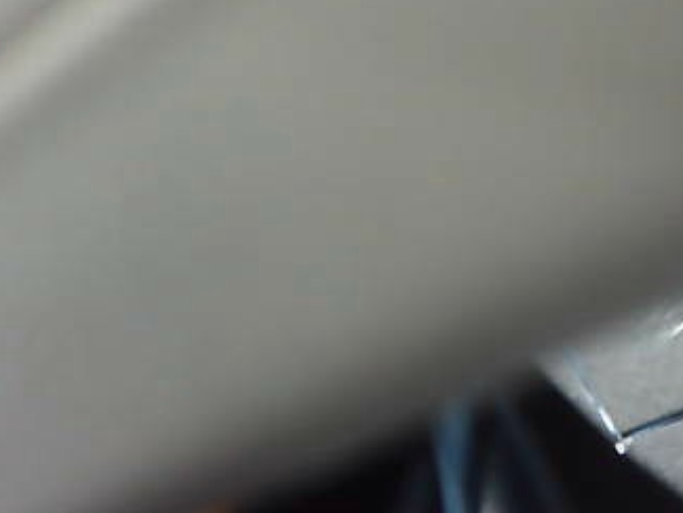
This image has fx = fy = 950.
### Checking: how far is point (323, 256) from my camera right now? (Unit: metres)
Approximately 0.092 m.

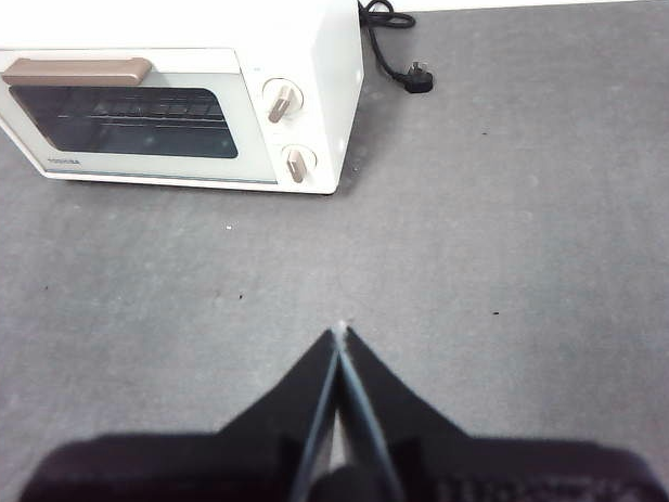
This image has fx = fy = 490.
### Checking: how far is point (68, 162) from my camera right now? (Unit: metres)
Approximately 0.571 m.

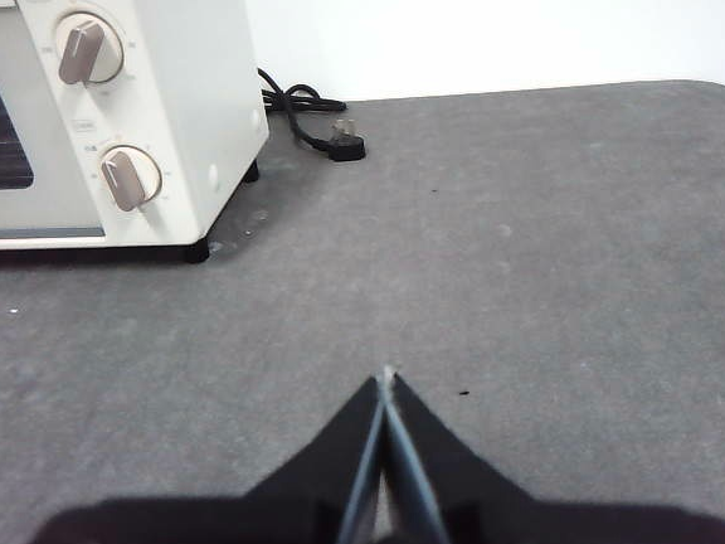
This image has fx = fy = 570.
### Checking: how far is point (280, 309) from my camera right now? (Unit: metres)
Approximately 0.361 m.

